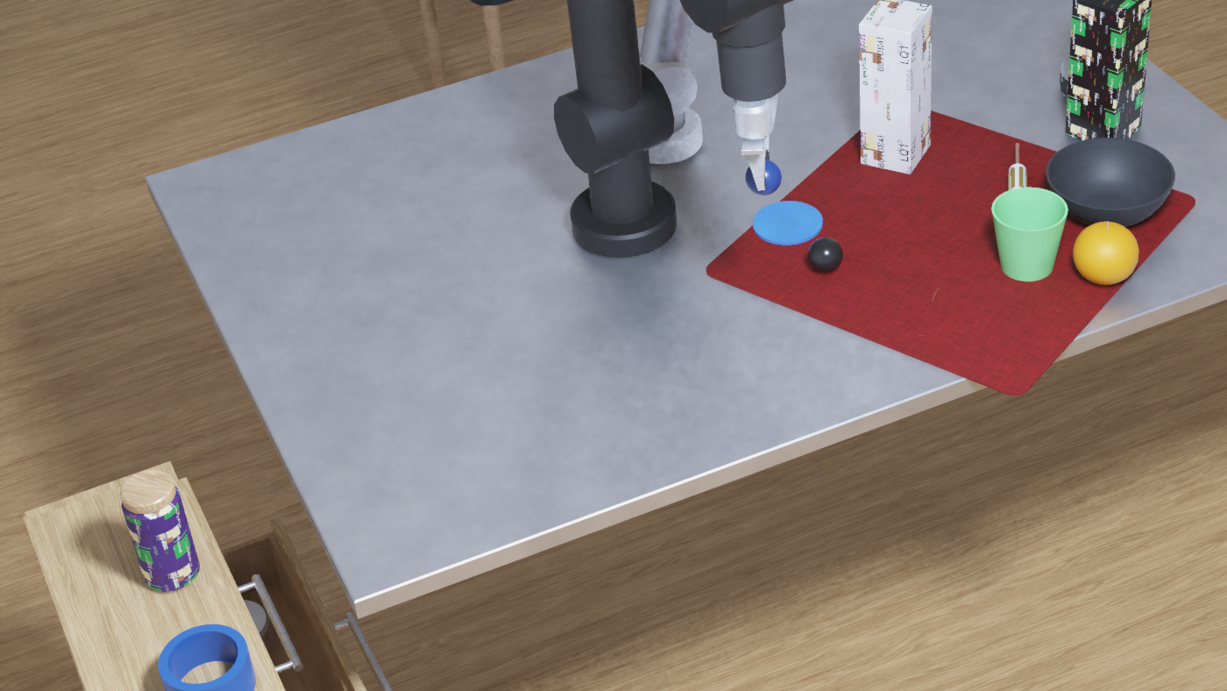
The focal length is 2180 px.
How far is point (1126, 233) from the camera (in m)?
2.55
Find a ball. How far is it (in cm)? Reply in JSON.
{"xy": [825, 254], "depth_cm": 261.6}
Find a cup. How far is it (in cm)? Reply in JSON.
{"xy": [1028, 231], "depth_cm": 253.8}
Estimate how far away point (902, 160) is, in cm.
278.1
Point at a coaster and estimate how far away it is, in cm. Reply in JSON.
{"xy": [787, 223], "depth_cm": 272.3}
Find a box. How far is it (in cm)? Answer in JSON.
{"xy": [895, 84], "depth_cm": 271.3}
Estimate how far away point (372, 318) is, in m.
2.65
